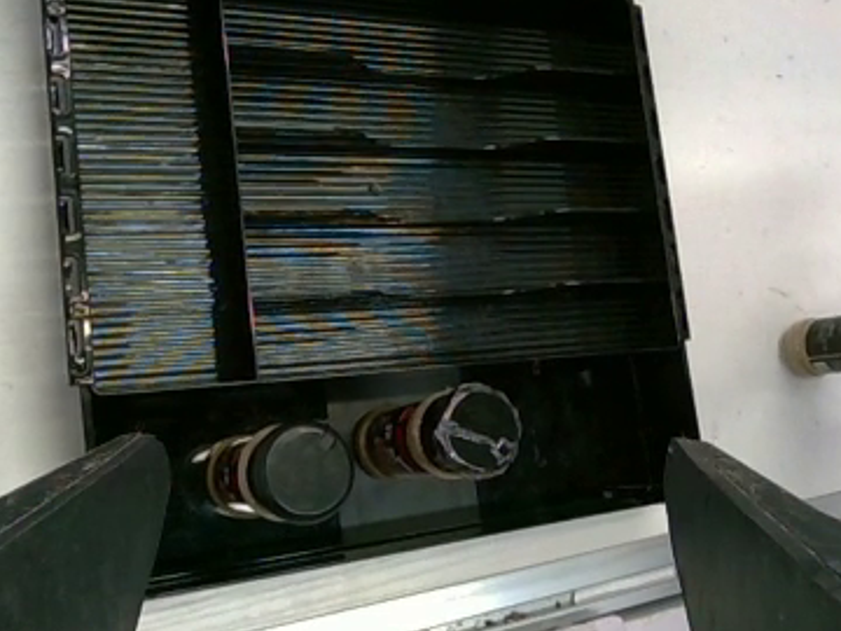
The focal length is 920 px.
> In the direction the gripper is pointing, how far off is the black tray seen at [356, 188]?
Around 30.2 cm
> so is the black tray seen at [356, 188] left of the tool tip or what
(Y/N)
Y
